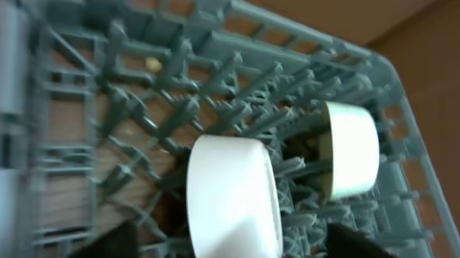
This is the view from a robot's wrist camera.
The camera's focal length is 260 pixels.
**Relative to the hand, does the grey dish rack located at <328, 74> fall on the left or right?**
right

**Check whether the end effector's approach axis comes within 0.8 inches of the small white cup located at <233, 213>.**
no

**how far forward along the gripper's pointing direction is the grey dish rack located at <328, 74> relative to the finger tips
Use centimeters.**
roughly 34.2 centimeters

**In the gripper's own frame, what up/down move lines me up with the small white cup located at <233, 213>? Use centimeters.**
down: 3.5 centimeters

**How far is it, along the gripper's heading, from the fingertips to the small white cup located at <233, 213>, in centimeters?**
roughly 5.4 centimeters

